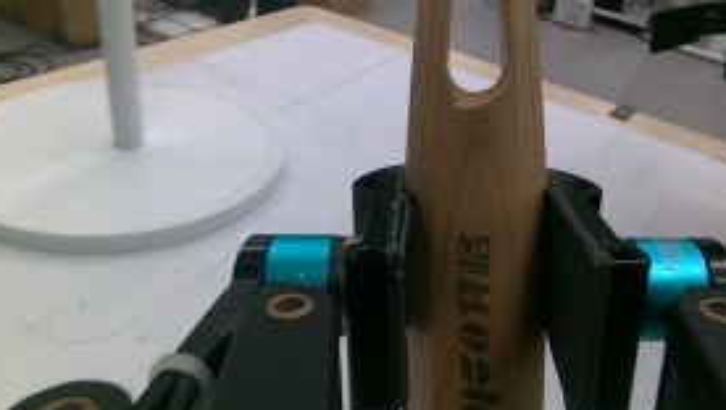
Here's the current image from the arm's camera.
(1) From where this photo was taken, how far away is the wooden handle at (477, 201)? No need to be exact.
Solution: Around 8 cm.
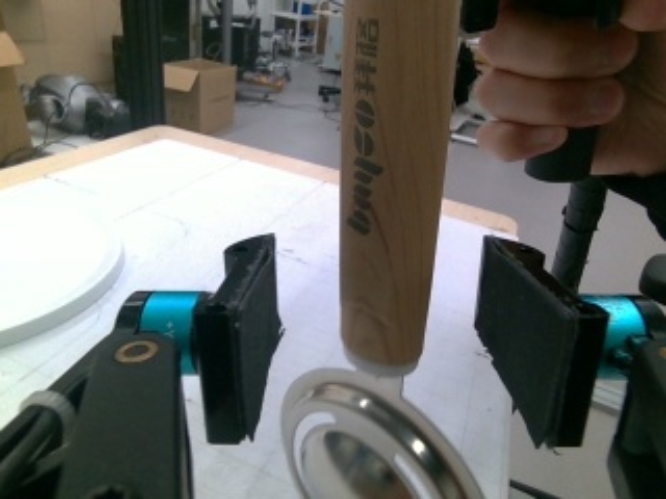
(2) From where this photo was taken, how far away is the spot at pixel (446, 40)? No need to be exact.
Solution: Around 8 cm.
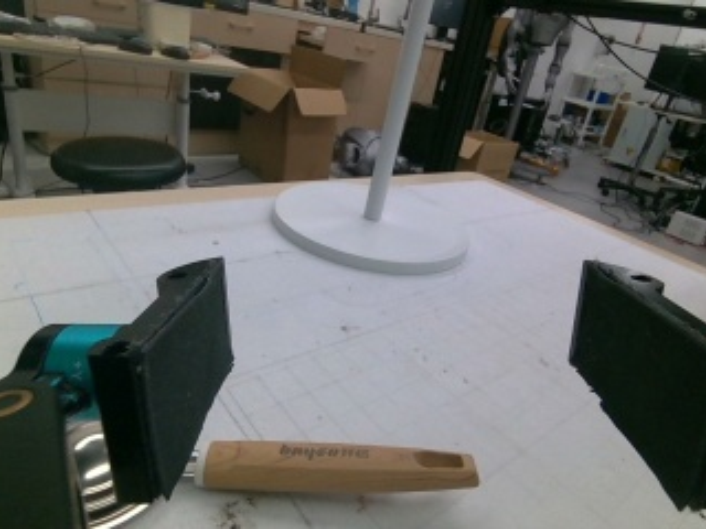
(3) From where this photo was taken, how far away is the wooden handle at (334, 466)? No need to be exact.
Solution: Around 21 cm.
